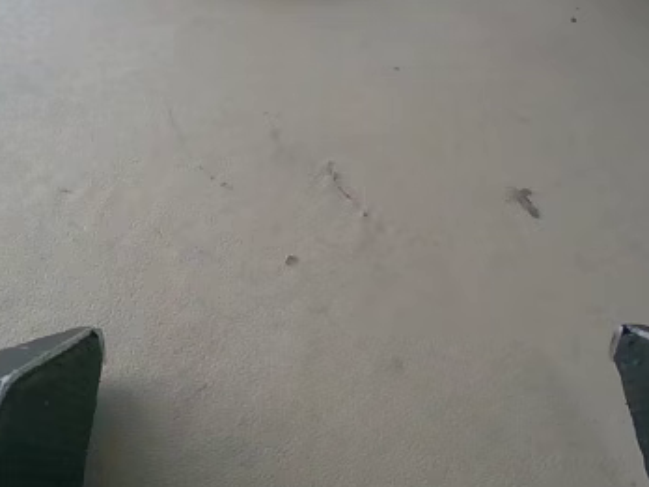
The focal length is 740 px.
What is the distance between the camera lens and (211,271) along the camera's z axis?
0.399 ft

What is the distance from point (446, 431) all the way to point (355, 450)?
1.5 centimetres

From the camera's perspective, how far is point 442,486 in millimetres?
102

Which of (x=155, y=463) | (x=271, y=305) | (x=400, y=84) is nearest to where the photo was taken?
(x=155, y=463)

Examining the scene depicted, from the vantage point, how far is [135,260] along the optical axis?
0.393 feet

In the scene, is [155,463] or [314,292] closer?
[155,463]

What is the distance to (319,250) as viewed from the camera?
13.0 centimetres

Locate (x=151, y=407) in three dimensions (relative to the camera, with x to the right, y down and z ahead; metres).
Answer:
(-0.024, 0.023, 0.102)

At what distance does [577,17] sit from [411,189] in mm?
110

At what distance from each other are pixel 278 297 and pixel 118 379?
0.03 m

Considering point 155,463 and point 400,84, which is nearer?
point 155,463

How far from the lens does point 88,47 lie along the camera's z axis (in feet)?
0.52

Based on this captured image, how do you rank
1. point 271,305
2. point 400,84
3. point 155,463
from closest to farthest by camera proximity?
point 155,463, point 271,305, point 400,84

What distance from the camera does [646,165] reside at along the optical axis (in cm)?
17.3

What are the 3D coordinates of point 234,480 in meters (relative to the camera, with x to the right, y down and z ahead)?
(-0.012, 0.032, 0.096)

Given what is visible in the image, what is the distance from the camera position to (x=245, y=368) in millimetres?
109

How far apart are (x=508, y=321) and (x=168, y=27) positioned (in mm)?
103

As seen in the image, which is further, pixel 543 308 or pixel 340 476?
pixel 543 308

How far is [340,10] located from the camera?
19.4 cm

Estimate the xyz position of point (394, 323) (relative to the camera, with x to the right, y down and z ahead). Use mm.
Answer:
(11, 13, 121)

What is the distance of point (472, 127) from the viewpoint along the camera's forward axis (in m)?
0.17

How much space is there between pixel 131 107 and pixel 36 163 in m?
0.03

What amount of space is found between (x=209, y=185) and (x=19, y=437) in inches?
2.87
